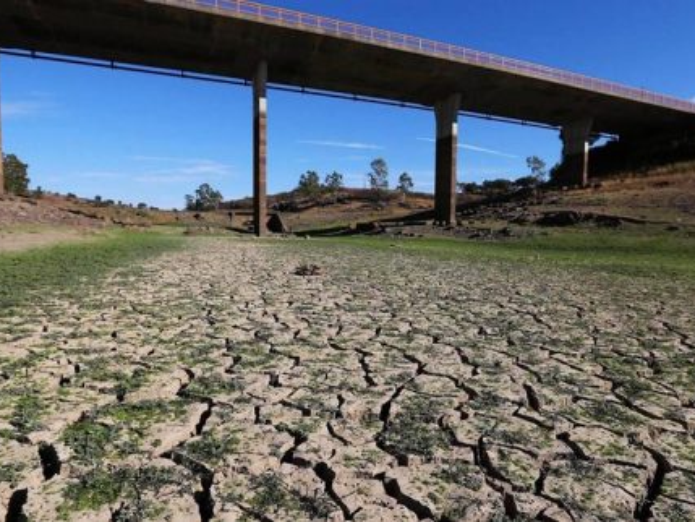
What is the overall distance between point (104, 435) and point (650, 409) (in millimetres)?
3248

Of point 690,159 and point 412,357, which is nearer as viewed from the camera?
point 412,357

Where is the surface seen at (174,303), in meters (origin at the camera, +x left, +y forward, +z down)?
(2.11, 6.45, 0.53)

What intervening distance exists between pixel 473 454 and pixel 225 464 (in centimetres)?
124

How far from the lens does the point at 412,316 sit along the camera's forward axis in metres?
5.99

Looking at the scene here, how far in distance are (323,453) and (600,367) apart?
2.63m

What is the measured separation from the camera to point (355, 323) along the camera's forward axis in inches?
219

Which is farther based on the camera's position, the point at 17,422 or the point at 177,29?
the point at 177,29

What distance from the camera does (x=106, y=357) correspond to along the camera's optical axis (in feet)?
13.7

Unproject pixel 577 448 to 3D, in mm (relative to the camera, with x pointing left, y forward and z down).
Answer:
(-1230, 2718, 999)

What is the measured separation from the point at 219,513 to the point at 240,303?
14.9 ft

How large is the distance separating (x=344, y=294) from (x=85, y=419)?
4.67m

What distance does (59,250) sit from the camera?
1313 cm

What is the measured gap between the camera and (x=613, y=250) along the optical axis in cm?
1732

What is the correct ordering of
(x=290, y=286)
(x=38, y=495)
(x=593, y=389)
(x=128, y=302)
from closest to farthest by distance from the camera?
1. (x=38, y=495)
2. (x=593, y=389)
3. (x=128, y=302)
4. (x=290, y=286)

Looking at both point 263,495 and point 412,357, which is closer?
point 263,495

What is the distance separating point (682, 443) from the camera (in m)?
2.77

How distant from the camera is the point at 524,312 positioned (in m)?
6.34

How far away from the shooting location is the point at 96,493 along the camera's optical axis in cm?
224

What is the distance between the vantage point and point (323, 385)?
3.64m

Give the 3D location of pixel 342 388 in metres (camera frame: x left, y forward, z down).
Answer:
(0.03, 3.58, 0.88)

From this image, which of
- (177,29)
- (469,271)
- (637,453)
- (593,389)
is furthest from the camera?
(177,29)

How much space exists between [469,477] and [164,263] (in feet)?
31.7
